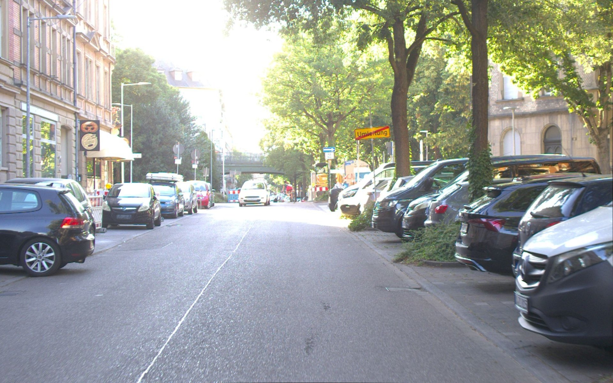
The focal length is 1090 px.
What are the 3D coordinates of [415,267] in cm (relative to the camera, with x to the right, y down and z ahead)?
(186, 133, 1828)

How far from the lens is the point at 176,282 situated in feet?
51.9

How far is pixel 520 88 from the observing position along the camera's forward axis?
56310mm

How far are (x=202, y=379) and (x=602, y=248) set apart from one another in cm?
320

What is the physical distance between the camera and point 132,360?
910 cm

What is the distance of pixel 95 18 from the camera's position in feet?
174

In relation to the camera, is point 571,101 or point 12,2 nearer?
point 12,2

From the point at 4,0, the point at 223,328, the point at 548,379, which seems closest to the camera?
the point at 548,379

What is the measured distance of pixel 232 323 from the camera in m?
11.4

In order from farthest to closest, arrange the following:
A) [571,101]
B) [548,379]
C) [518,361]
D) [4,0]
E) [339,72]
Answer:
[339,72] → [571,101] → [4,0] → [518,361] → [548,379]

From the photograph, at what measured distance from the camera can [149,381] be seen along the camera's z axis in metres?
8.13

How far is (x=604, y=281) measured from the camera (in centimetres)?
815

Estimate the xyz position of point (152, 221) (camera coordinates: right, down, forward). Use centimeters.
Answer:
(-480, 105, 3460)

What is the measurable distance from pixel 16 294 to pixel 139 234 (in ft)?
53.4

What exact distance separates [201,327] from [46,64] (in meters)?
32.7

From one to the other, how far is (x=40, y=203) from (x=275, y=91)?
53414mm

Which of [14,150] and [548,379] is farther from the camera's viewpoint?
[14,150]

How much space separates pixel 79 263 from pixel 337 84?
60.4 meters

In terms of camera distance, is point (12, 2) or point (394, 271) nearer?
point (394, 271)

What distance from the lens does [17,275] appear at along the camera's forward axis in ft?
57.9

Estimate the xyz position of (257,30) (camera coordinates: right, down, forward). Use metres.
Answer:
(-1.55, -5.11, 35.75)

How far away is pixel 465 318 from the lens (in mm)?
11980

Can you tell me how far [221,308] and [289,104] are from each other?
5969 centimetres
